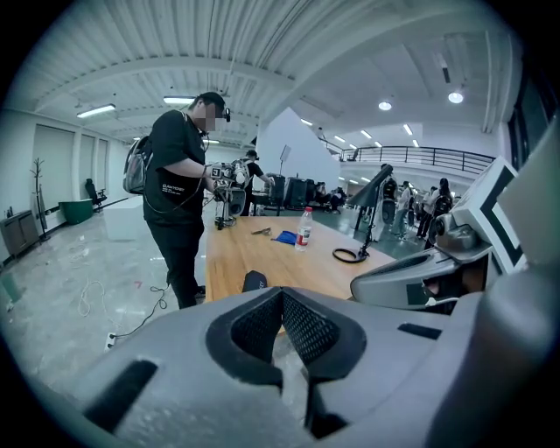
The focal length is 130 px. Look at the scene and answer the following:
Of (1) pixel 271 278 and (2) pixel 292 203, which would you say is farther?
(2) pixel 292 203

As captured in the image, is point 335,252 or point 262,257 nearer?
point 262,257

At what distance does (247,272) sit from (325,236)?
653mm

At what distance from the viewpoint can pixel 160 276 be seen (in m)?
1.150

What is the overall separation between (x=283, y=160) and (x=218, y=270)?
3.359 meters

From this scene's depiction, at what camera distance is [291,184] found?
12.634 feet

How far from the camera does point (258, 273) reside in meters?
0.381

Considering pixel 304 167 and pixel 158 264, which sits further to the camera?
pixel 304 167

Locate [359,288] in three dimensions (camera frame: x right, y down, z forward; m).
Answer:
(0.082, 0.067, 0.116)

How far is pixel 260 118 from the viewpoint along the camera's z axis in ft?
10.450

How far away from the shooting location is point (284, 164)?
3.759 meters

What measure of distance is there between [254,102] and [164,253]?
367.5 cm

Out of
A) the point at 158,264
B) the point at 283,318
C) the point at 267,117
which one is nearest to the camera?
the point at 283,318

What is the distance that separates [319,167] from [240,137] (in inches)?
130.66

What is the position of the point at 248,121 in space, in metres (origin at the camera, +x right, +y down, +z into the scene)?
(-0.896, -2.967, 3.230)

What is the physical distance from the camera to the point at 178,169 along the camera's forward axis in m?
0.530

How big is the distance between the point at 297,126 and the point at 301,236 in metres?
4.424

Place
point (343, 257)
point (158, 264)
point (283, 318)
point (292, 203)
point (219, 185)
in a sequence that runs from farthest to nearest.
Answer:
point (292, 203)
point (158, 264)
point (219, 185)
point (343, 257)
point (283, 318)

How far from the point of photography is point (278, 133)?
11.147 feet

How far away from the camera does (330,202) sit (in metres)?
4.653

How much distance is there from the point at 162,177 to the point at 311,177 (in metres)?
4.494

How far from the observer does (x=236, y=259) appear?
1.738ft

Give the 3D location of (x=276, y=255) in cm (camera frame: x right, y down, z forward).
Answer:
(-1.3, 15.3, 60.2)
